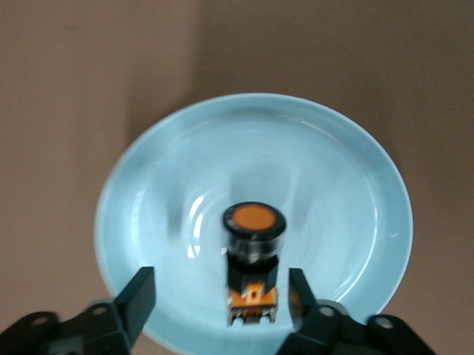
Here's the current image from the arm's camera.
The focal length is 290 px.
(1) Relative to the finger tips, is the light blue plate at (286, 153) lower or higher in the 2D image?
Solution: Higher
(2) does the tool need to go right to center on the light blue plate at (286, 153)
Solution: Yes
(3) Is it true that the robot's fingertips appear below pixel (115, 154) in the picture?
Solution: Yes
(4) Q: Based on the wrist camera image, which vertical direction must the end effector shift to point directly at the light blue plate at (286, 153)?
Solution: Up
